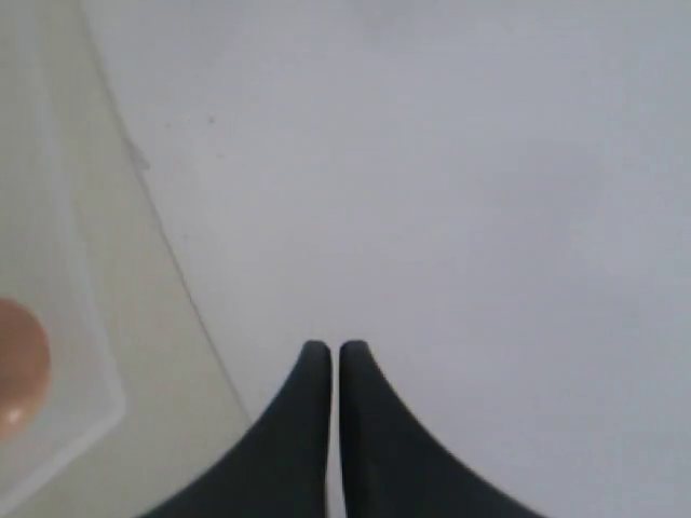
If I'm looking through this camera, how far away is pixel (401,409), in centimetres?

8.8 cm.

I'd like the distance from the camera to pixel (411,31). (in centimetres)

24.7 cm.

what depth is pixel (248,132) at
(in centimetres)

29.9 cm.

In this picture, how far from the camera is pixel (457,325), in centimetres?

30.4 cm.

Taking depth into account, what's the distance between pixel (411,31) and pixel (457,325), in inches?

6.3 in.

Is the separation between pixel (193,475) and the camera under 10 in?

No.

